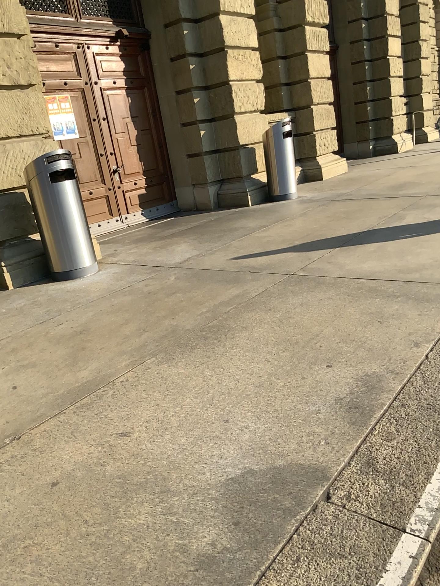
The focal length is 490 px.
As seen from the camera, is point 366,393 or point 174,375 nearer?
point 366,393

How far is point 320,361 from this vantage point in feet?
8.15

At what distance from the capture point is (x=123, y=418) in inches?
88.3

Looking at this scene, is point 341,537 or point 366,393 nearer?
point 341,537

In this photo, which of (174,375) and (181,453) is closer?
(181,453)

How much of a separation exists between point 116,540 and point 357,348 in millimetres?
1540

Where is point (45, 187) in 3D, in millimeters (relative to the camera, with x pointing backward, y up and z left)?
(-4820, 983, 1718)

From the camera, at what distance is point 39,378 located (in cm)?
281

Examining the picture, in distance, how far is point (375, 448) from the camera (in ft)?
5.86

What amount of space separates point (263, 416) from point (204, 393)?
372 mm

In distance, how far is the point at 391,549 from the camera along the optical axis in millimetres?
1365

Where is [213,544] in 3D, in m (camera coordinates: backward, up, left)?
(-1.48, -0.79, 0.02)

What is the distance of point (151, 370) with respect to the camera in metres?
2.67

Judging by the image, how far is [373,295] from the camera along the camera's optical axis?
325 cm

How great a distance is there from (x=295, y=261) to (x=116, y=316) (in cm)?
165

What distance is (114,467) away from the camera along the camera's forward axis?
6.29ft

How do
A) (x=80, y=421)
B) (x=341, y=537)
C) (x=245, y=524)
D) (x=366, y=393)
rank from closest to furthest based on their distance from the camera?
(x=341, y=537) < (x=245, y=524) < (x=366, y=393) < (x=80, y=421)

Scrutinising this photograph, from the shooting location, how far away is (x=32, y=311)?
397 centimetres

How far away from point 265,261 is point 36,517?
3078 millimetres

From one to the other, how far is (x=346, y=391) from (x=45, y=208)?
12.3ft

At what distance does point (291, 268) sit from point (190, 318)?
46.6 inches

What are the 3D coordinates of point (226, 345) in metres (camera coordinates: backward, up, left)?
(-2.83, -0.34, -0.05)

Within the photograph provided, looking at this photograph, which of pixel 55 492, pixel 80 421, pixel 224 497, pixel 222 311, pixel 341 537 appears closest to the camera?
pixel 341 537
